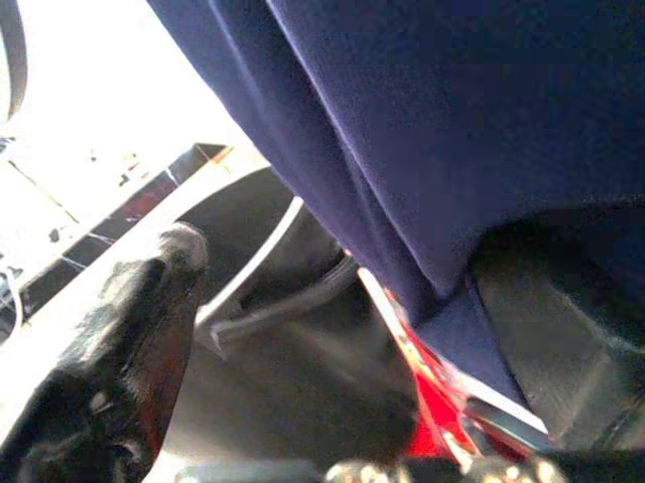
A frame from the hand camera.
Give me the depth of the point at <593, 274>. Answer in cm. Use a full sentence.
Seen from the camera, the point at <593, 274> lies at a depth of 7 cm.
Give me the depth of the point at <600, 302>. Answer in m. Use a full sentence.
The camera sees the point at <600, 302> at a depth of 0.06 m.
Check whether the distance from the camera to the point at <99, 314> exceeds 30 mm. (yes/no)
yes
